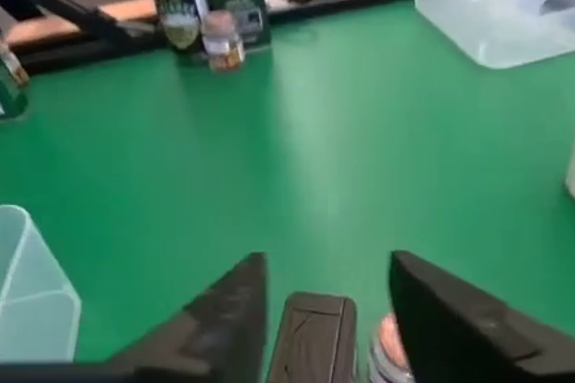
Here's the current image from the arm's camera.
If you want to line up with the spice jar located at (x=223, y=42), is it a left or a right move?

Left, as far as I can tell.

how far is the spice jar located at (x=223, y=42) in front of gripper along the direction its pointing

40.9 centimeters more.

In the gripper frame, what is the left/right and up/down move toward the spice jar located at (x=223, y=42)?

Move the gripper 7.7 centimeters to the left and 5.1 centimeters up.

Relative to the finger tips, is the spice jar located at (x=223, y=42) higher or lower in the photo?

In the photo, the spice jar located at (x=223, y=42) appears higher than the finger tips.

